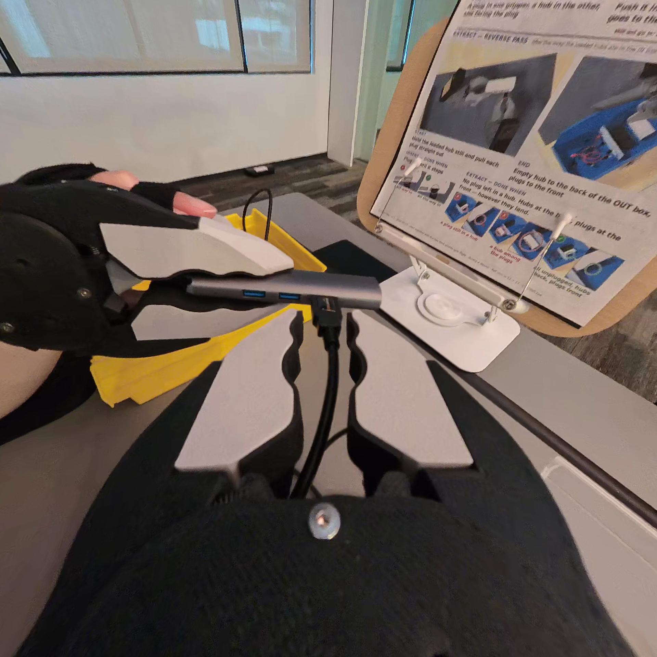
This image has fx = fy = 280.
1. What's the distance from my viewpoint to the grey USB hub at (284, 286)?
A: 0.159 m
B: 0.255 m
A
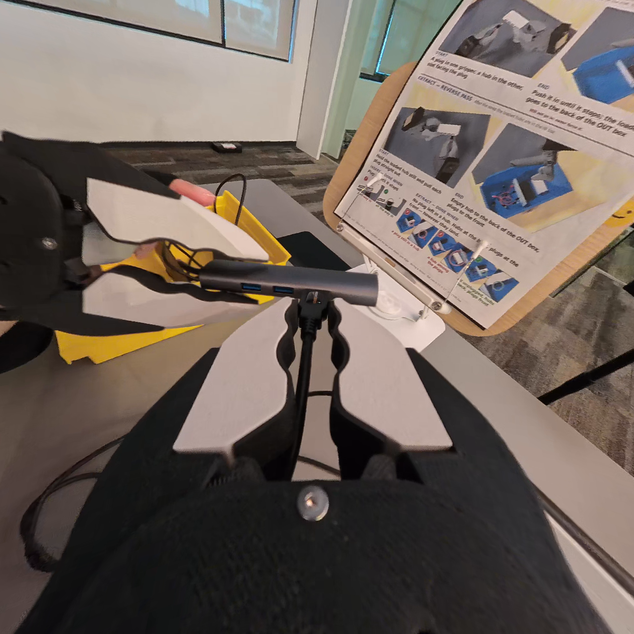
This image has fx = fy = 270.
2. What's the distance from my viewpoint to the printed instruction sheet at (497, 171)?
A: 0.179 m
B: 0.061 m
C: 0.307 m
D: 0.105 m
C
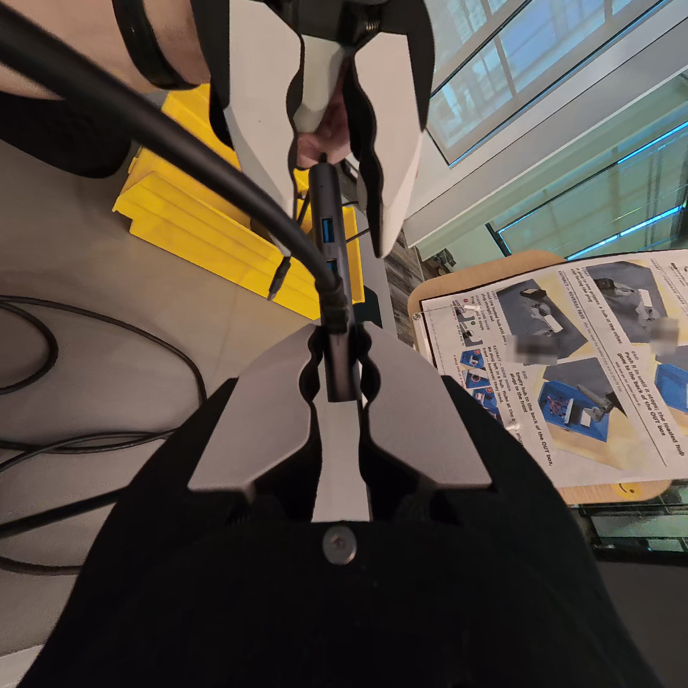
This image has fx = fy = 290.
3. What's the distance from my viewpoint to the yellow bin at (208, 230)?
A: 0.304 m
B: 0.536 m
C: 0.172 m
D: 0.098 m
A
